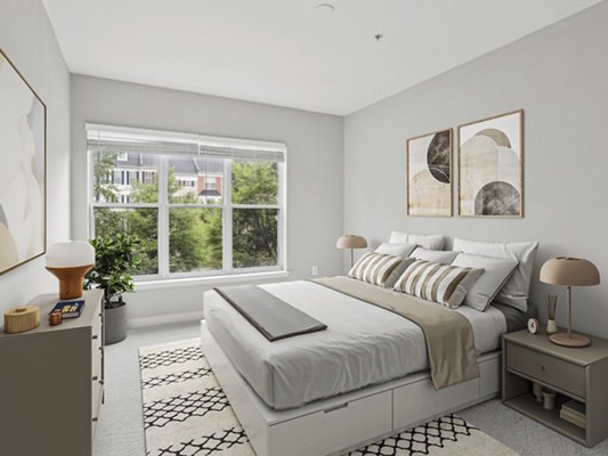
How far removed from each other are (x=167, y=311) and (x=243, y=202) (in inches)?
64.5

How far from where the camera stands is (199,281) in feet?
14.2

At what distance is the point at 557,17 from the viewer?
105 inches

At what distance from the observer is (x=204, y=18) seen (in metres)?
2.67

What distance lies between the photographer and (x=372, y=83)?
13.1 feet

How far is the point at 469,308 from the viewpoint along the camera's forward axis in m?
2.75

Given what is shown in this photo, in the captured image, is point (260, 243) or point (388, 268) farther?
point (260, 243)

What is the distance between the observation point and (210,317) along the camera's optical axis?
295 cm

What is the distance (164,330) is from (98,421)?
5.63ft

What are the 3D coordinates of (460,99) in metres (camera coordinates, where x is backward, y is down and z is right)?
(-3.53, -1.24, 1.51)

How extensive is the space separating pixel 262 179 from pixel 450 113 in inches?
95.0

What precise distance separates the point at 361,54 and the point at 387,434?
2998 mm

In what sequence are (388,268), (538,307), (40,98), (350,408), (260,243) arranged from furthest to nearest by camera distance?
(260,243), (388,268), (538,307), (40,98), (350,408)

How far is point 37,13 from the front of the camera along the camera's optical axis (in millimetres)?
2352

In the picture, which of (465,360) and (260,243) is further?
(260,243)

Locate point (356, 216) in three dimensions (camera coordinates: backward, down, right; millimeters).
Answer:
(-5054, -166, 727)

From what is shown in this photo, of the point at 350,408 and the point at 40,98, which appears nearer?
the point at 350,408

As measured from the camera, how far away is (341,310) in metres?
2.70

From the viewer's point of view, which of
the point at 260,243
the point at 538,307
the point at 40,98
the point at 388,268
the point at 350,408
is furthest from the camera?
the point at 260,243

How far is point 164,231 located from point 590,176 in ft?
13.3

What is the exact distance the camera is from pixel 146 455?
2.01m

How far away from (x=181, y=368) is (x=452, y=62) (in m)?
3.69

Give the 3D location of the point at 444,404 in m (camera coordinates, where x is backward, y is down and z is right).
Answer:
(-2.37, 1.14, 0.91)
